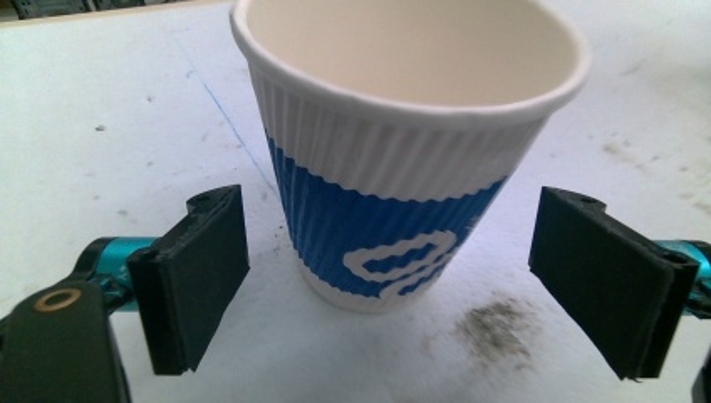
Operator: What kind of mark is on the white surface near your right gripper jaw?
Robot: There is a dark, speckled smudge on the surface.
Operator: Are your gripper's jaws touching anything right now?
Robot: No, both jaws are open and clear of anything between them.
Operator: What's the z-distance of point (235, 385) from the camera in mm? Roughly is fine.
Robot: ~113 mm.
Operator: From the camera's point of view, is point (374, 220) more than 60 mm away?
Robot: Yes.
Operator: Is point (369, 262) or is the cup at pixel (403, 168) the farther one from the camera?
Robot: Point (369, 262).
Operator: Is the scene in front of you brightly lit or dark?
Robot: Brightly lit
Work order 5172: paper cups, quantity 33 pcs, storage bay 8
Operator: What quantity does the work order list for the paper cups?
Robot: The work order lists 33 pcs.
